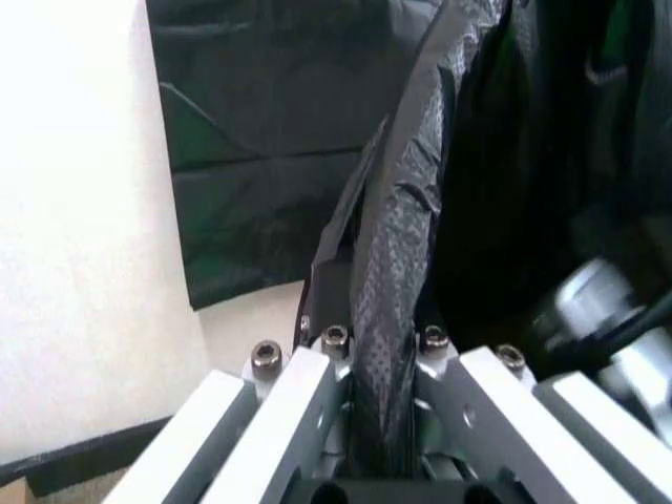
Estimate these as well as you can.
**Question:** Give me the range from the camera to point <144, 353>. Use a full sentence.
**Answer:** Looking through the camera, point <144, 353> is about 418 millimetres away.

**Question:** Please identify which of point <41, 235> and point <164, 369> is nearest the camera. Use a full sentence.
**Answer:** Out of point <41, 235> and point <164, 369>, closest to the camera is point <41, 235>.

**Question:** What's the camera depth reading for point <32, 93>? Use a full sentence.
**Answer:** The camera is separated from point <32, 93> by 280 millimetres.

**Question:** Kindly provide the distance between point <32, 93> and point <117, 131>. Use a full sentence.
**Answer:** The estimated distance from point <117, 131> to point <32, 93> is 62 millimetres.

